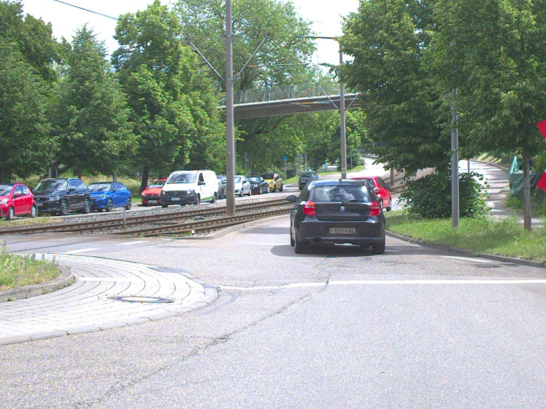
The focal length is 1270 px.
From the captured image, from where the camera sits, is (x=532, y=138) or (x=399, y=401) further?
(x=532, y=138)

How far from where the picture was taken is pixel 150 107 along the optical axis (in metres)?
78.6

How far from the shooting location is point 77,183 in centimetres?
5838

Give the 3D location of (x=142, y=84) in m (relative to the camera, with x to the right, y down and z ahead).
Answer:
(-7.88, -7.21, 76.93)

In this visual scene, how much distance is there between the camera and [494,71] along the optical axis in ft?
84.6

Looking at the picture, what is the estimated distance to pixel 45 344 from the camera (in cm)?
1141

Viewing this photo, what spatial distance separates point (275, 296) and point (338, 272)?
377cm

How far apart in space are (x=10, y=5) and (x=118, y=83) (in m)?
9.44

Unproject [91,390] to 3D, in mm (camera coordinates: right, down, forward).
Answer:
(-1304, 1323, 9119)

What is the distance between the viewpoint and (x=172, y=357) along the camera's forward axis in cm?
1078

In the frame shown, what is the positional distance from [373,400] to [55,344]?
373cm

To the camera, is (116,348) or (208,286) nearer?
(116,348)

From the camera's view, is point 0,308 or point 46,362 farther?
point 0,308

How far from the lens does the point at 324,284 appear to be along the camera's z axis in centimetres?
1834

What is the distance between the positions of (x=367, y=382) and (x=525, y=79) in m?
17.2

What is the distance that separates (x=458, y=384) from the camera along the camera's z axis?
955 centimetres

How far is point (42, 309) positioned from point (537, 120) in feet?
47.6

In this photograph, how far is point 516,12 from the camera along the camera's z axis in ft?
82.6

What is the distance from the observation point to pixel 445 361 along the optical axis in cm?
1076

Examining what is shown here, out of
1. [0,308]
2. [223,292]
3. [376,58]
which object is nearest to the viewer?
[0,308]

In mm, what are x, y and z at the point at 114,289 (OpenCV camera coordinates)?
(-2036, 1081, 16347)

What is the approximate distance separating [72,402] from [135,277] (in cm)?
972

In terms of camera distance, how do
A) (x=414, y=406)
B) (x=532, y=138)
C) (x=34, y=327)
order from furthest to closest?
1. (x=532, y=138)
2. (x=34, y=327)
3. (x=414, y=406)
